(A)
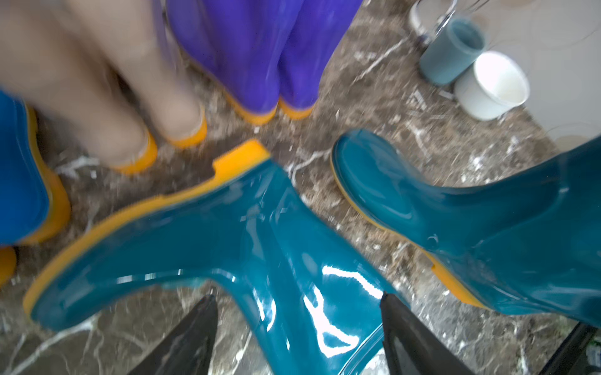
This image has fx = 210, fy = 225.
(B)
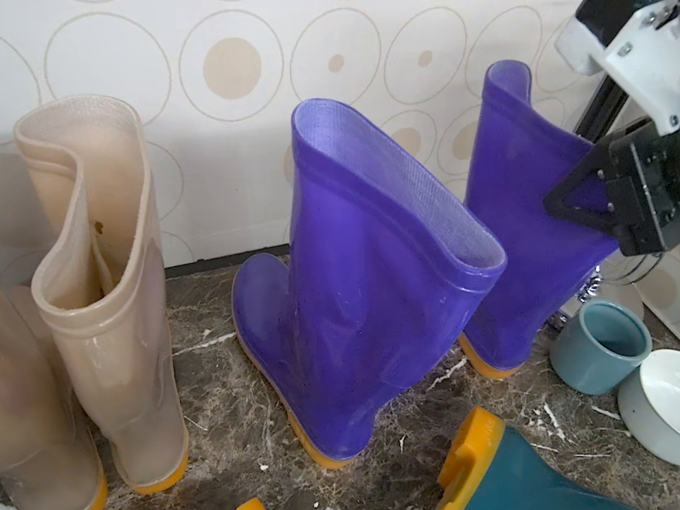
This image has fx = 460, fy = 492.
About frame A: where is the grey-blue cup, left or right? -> Right.
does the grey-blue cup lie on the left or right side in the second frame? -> Right.
